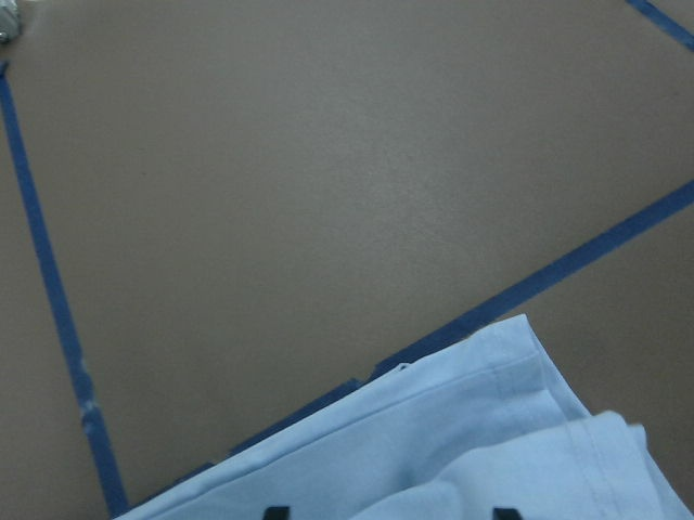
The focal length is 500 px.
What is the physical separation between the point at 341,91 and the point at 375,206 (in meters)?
0.091

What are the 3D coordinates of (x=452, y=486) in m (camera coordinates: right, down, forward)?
(0.042, 0.093, 0.204)

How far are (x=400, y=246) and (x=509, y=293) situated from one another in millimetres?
60

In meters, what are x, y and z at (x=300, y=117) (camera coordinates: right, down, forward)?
(-0.030, -0.090, 0.319)

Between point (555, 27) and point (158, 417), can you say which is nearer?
point (158, 417)

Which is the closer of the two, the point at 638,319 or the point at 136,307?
the point at 638,319

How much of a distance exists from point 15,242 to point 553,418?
1.047 ft

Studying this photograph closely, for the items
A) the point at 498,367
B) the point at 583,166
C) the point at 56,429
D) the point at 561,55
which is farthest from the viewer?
the point at 561,55

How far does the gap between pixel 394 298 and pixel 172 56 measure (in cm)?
24.9

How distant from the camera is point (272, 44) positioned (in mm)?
352

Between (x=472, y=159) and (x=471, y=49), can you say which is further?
(x=471, y=49)

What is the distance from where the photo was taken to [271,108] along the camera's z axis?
326 mm

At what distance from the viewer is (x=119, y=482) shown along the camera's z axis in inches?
9.25

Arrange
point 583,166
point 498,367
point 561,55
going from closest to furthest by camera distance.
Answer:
point 498,367, point 583,166, point 561,55

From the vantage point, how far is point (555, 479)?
0.185m

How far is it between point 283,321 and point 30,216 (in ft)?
0.616

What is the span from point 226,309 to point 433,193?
129 millimetres

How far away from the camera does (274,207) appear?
0.291m

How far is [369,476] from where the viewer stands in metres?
0.219

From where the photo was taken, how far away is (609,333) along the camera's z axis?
0.232 m

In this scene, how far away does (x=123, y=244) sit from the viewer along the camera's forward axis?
296 mm

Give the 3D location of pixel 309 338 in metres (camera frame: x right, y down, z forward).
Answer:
(-0.019, 0.040, 0.252)

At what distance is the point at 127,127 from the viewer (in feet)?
1.111
